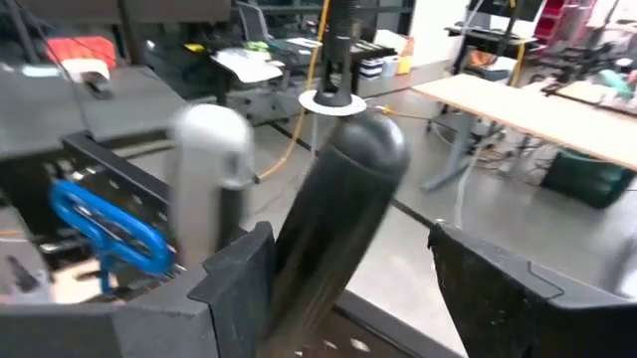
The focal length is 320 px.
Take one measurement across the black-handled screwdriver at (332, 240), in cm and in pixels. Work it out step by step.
Real size ~ 2.5 cm
Endpoints: (287, 218), (363, 256)
Size in the image = sqrt((363 - 287)**2 + (256 - 218)**2) = 85 px
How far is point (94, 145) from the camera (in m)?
0.221
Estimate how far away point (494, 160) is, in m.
2.811
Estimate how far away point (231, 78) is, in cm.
219.0
